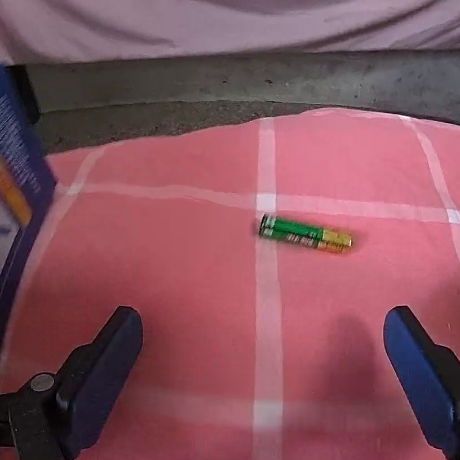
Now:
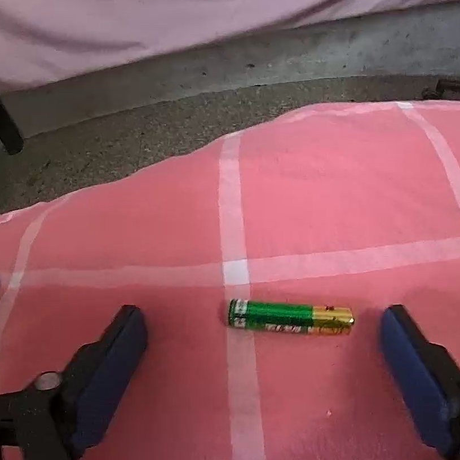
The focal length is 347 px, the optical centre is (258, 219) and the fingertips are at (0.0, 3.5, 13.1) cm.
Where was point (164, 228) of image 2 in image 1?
[212, 166]
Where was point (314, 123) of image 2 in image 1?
[333, 117]
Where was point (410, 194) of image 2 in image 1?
[400, 172]
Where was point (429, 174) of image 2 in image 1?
[417, 162]
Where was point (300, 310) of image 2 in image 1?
[314, 230]
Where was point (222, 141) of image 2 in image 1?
[259, 121]
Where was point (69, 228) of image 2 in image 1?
[126, 159]
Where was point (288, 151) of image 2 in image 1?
[313, 130]
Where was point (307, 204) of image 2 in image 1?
[323, 167]
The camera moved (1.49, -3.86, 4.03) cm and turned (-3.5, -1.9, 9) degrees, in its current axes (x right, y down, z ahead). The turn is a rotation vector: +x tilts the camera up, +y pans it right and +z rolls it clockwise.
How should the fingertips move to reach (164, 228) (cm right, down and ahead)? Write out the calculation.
Match in image 1: (212, 166)
Lens distortion: small
Without the rotation = (212, 166) rotated by (3.5, 1.9, -9) degrees = (214, 151)
Parallax in y = 151 - 228 = -77 px
Pixels from centre = 151 - 219 = -68 px
Depth = (focal length * move down - pixels from centre * move ahead) / parallax = (347 * (-3.86) - (-68) * 4.03) / (-77) = (-1339.42 - (-274.04)) / (-77) = -1065.38 / (-77) = 13.8 cm
Right of the camera = (x - centre x) * depth / focal length = (164 - 258) * 13.8 / 347 = -3.7 cm
Down from the camera = (y - centre y) * depth / focal length = (228 - 219) * 13.8 / 347 = 0.4 cm
Offset = (right, down, depth) - fingertips = (-3.7, 0.4, 13.8) - (0.0, 3.5, 13.1) = (-3.7, -3.1, 0.7) cm
Would closing now pinch that exact spot? no
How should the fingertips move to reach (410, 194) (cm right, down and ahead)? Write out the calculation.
Match in image 1: (400, 172)
Lens distortion: noticeable, but triangulation still works here
Without the rotation = (400, 172) rotated by (3.5, 1.9, -9) degrees = (404, 126)
Parallax in y = 126 - 194 = -68 px
Pixels from centre = 126 - 219 = -93 px
Depth = (focal length * move down - pixels from centre * move ahead) / parallax = (347 * (-3.86) - (-93) * 4.03) / (-68) = (-1339.42 - (-374.79)) / (-68) = -964.63 / (-68) = 14.2 cm
Right of the camera ≈ 6.6 cm
Down from the camera ≈ -1.1 cm
Offset = (right, down, depth) - fingertips = (6.6, -1.1, 14.2) - (0.0, 3.5, 13.1) = (6.6, -4.6, 1.1) cm
Would closing now pinch that exact spot? no
